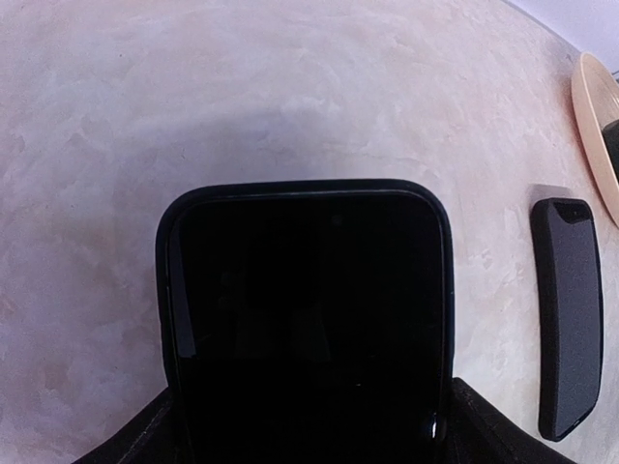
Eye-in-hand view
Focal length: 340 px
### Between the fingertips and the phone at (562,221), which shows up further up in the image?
the phone at (562,221)

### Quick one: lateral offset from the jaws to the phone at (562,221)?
14.9 cm right

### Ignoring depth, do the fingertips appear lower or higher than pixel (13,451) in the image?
higher

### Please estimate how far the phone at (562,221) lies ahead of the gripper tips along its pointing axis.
8.9 cm

